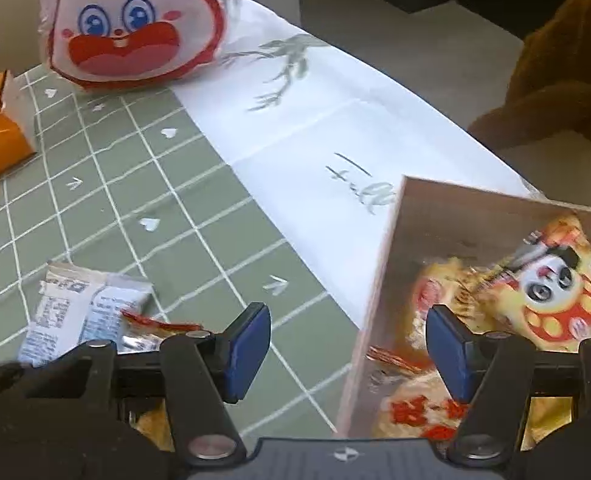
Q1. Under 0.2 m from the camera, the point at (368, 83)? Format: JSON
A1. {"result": false}

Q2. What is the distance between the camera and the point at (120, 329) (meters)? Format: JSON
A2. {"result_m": 0.268}

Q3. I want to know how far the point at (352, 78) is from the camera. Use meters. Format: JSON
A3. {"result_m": 0.404}

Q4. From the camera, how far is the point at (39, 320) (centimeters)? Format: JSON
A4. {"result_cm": 27.9}

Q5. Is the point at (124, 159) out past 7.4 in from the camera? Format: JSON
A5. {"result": true}

